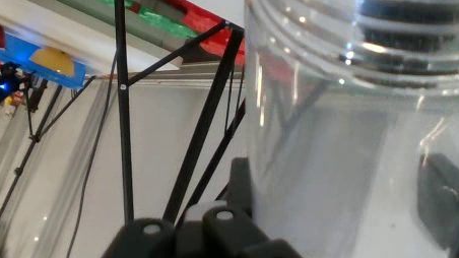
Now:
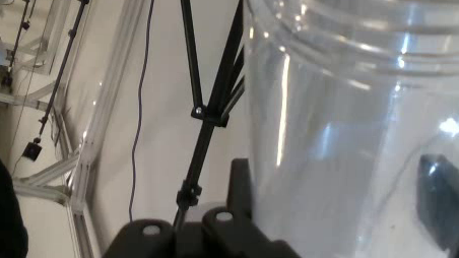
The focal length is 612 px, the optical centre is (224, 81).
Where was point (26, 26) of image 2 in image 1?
out of view
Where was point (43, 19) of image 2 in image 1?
out of view
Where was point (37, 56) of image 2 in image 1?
out of view
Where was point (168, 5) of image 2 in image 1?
[120, 149]
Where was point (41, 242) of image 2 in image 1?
out of view
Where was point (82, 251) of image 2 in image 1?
out of view
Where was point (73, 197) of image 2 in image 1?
out of view
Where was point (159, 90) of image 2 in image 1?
[102, 239]
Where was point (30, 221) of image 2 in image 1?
out of view
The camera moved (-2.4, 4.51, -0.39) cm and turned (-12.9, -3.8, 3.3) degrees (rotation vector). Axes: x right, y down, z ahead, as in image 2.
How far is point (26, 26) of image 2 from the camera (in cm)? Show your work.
Same point in image 1: out of view, so can't triangulate
Depth by eye ≈ 622.2 cm
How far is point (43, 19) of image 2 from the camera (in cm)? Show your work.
Same point in image 1: out of view, so can't triangulate
Depth by eye ≈ 625.7 cm
